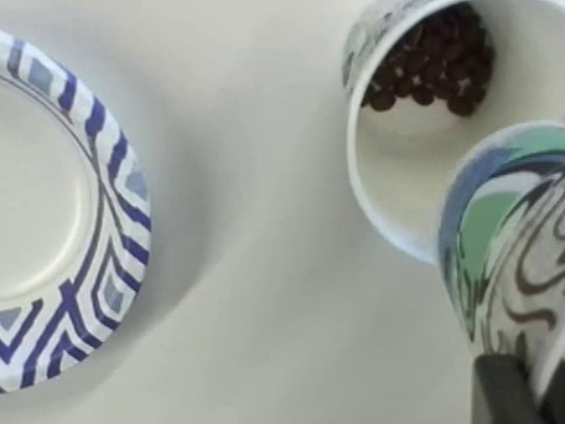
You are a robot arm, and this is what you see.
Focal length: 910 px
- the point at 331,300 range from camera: 41.6 centimeters
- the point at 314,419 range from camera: 43.9 centimeters
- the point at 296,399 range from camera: 43.4 centimeters
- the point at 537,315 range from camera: 15.7 centimeters
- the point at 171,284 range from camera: 40.6 centimeters
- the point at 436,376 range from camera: 43.6 centimeters
